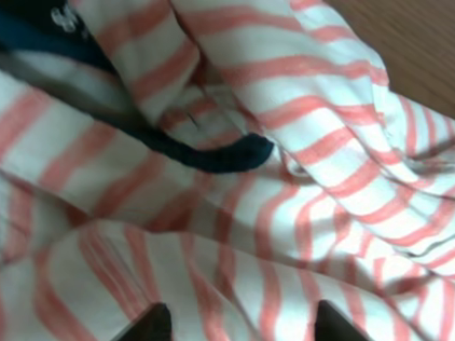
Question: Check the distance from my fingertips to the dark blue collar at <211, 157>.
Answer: 79 mm.

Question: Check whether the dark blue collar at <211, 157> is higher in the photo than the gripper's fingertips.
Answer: Yes.

